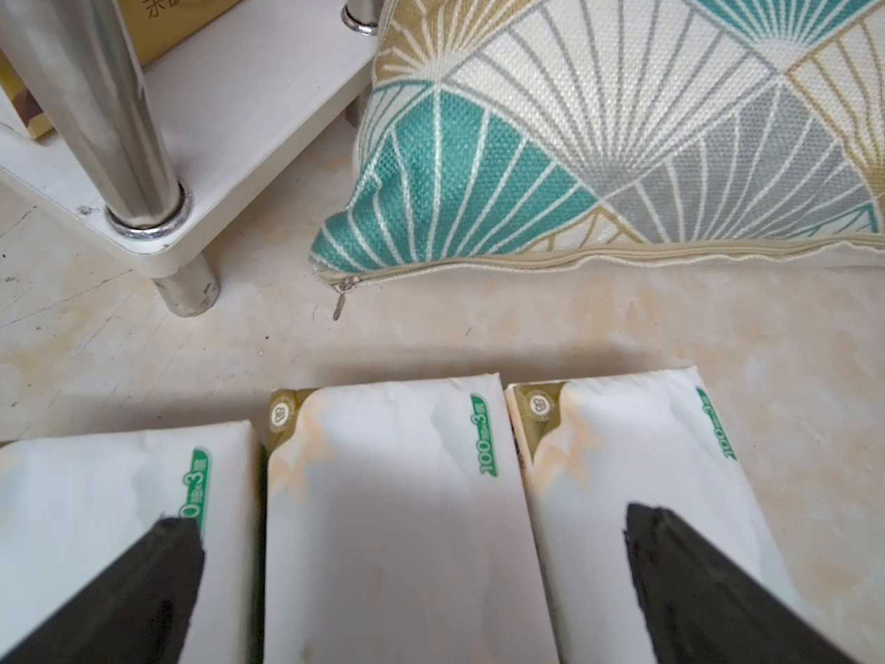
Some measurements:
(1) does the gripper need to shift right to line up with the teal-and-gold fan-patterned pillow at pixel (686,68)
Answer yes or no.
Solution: Yes
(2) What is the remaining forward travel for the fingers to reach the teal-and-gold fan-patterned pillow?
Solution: About 111 mm
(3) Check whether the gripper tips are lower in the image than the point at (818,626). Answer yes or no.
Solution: No
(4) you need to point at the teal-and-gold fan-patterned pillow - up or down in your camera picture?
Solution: Up
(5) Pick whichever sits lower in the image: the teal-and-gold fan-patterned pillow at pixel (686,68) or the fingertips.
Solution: The fingertips
